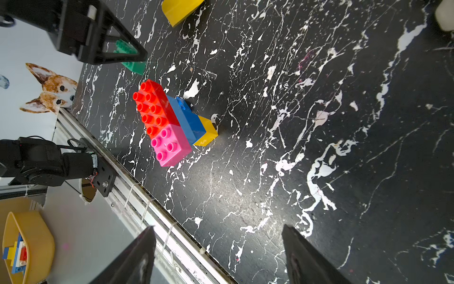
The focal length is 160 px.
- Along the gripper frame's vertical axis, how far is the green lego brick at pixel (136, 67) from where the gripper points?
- The TCP, moving up or down in the end effector's frame to center on the green lego brick at pixel (136, 67), needs to go 3.0 inches up.
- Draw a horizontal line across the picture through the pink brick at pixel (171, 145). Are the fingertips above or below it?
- The fingertips appear below the pink brick at pixel (171, 145) in the picture.
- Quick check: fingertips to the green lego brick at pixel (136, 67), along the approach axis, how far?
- The green lego brick at pixel (136, 67) is 8.0 inches ahead.
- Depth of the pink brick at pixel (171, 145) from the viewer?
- It's about 6.6 inches away.
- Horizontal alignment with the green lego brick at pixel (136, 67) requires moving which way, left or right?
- Left, no doubt.
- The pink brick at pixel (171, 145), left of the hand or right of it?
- Left, that's it.
